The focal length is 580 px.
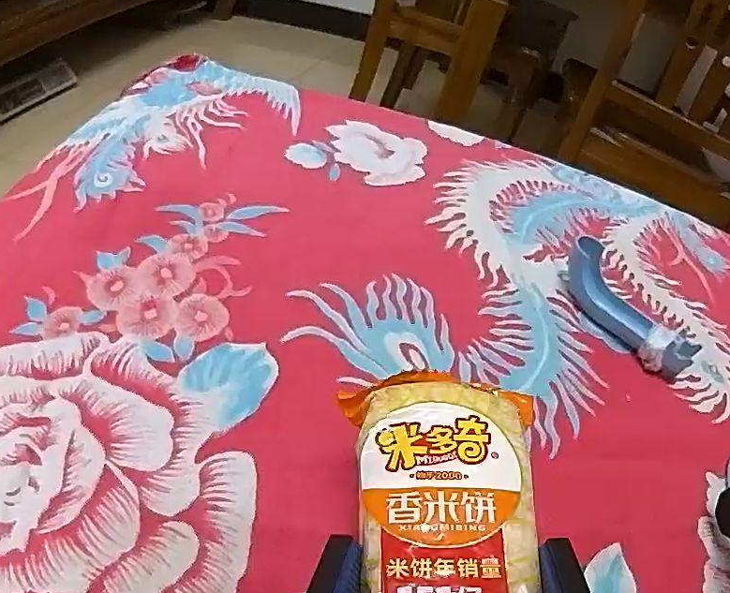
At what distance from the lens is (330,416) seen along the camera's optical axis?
178 millimetres

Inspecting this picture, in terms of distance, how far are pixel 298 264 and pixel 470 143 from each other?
181 millimetres

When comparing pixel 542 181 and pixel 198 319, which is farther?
pixel 542 181

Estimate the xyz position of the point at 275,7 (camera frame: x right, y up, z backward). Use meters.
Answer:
(-0.434, 1.309, -2.358)

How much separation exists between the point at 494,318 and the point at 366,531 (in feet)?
0.447

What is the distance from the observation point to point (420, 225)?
0.272 meters

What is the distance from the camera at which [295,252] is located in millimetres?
238

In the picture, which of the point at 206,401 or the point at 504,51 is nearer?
the point at 206,401

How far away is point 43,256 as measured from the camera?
20.9 centimetres

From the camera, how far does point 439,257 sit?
0.256 metres

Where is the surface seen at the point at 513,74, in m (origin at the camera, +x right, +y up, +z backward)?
(0.313, 0.511, -1.209)

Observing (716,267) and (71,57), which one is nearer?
(716,267)

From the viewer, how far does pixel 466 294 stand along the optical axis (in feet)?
0.785

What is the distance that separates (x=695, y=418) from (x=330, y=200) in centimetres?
19.2

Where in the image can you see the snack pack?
(442,587)

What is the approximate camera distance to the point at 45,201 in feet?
0.772

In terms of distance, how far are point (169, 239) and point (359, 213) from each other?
0.088 m

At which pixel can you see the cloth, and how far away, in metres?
(94, 344), 0.181 metres

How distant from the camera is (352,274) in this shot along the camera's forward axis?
0.234 m
